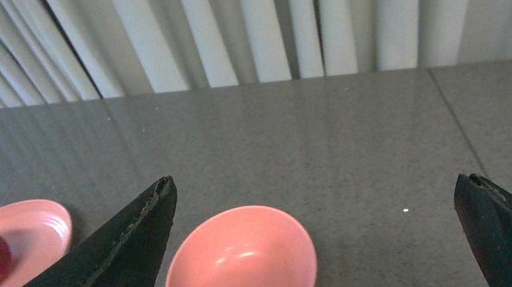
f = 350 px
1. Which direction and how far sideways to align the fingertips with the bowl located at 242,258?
In the left-right direction, the bowl located at 242,258 is displaced from the claw by 0.046 metres left.
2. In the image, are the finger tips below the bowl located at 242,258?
No.
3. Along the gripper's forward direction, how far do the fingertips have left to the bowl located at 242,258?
In the pointing direction, the distance still to close between the jaws and the bowl located at 242,258 is 0.160 metres.
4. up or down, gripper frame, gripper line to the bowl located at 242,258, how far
The tool-frame vertical offset from the gripper line to the bowl located at 242,258 comes out to 0.255 metres down.
